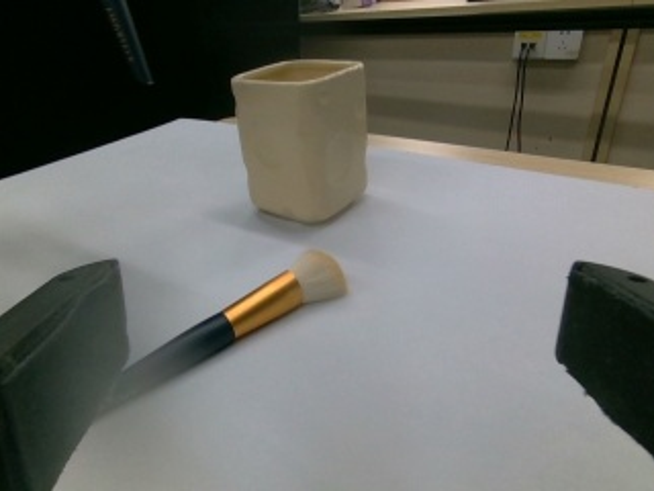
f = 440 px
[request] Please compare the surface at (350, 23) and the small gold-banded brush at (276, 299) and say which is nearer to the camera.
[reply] The small gold-banded brush at (276, 299)
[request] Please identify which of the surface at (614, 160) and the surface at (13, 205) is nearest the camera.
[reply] The surface at (13, 205)
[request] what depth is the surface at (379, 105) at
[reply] 1.67 m
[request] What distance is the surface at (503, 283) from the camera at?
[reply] 0.27 m
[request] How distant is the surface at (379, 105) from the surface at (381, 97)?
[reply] 0.03 m
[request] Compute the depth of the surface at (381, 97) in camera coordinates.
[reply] 1.65 m
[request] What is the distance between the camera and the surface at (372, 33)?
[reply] 1.21 m
